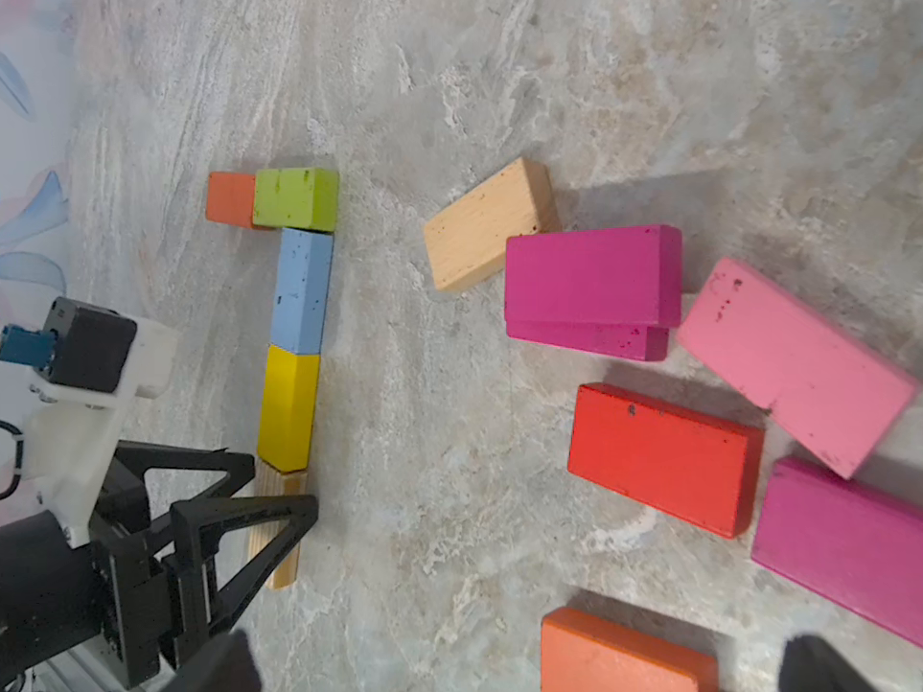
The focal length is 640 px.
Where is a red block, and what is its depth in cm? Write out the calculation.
Location: (655, 450)
Opposite edges: (572, 433), (754, 486)
Size in pixels = sqrt((754 - 572)**2 + (486 - 433)**2) = 190 px
True size ~ 6.2 cm
Depth = focal length * true size / size in pixels = 640 * 6.2 / 190 = 20.9 cm
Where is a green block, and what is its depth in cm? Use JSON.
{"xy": [296, 195], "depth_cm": 34.4}
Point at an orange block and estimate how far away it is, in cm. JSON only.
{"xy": [622, 681], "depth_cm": 21.1}
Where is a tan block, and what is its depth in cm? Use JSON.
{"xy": [507, 211], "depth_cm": 25.0}
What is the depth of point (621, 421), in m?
0.214
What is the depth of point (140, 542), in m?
0.269
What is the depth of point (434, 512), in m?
0.291
